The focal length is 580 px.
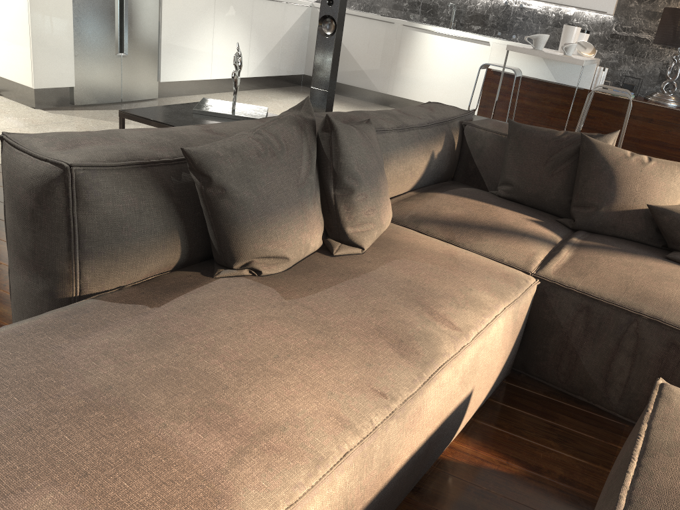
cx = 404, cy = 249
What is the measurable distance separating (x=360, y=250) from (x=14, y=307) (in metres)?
0.87

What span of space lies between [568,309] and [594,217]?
1.79ft

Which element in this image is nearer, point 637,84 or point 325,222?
point 325,222

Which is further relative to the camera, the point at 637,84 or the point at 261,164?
the point at 637,84

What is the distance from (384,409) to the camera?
43.9 inches

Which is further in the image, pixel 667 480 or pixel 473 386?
pixel 473 386

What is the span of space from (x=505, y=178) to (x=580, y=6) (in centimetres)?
475

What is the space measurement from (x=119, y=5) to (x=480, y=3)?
163 inches

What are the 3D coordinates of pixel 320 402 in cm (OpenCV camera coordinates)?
(-15, 28, 107)

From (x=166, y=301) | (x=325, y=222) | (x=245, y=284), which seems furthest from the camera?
(x=325, y=222)

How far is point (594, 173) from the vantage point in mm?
2296

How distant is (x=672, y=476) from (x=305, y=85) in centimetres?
706

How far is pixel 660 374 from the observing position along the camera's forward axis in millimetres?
1737

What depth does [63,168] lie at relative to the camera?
3.96ft

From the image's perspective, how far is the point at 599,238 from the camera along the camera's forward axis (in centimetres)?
218

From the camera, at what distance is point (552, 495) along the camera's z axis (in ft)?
5.02

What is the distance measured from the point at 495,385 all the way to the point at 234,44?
519cm

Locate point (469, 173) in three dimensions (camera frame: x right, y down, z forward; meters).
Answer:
(0.31, -0.36, 2.78)

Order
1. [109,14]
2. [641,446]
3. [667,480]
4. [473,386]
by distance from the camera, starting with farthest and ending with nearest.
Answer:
[109,14], [473,386], [641,446], [667,480]

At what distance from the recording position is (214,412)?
3.22 feet

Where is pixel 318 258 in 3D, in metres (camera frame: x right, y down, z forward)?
(-0.24, 0.03, 1.60)

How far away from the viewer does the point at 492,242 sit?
204cm

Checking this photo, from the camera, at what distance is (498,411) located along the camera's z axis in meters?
1.83
